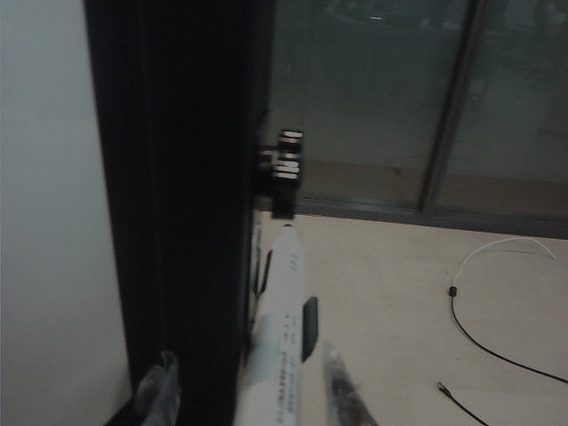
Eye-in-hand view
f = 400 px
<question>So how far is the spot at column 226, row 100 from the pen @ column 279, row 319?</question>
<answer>0.07 m.</answer>
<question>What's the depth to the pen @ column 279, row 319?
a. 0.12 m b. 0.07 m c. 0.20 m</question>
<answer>a</answer>
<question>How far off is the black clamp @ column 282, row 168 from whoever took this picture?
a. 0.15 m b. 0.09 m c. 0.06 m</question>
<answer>b</answer>
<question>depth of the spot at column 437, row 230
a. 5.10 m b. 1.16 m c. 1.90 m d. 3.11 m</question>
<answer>c</answer>
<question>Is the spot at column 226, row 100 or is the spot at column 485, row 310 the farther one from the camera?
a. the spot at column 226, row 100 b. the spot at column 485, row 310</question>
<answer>b</answer>
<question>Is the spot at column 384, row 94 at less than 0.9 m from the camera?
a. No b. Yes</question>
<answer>a</answer>
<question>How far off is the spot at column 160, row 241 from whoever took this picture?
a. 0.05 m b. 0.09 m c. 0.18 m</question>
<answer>b</answer>
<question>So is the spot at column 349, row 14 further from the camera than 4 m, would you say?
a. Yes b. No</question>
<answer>b</answer>
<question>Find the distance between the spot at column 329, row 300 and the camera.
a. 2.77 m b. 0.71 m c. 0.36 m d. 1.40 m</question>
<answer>d</answer>
